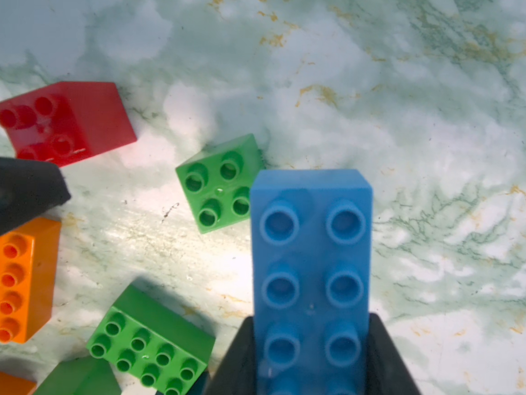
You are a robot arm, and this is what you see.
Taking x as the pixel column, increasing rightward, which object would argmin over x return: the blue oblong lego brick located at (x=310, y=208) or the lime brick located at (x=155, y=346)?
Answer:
the lime brick
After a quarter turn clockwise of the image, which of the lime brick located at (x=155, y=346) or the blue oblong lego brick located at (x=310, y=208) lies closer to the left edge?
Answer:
the lime brick
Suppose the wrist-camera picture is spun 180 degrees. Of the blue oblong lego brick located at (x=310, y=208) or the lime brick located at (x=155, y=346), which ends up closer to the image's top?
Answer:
the lime brick
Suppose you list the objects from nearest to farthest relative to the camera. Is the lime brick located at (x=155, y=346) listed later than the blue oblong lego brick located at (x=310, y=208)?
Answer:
yes
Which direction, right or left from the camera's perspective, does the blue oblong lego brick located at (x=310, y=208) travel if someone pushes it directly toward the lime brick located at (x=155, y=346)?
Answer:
left
